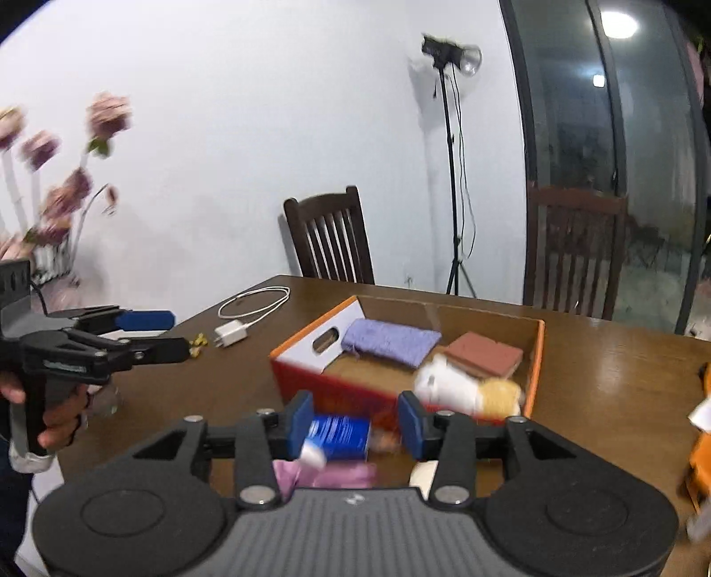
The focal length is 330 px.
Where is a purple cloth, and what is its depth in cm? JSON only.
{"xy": [391, 339], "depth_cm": 50.0}
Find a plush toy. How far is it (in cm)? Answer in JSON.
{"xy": [462, 391], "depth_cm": 30.7}
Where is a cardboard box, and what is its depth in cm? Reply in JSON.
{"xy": [536, 355], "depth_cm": 35.6}
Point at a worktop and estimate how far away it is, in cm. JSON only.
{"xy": [622, 377], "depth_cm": 37.0}
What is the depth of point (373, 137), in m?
1.35
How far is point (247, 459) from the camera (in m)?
0.07
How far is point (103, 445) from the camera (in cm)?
36.1
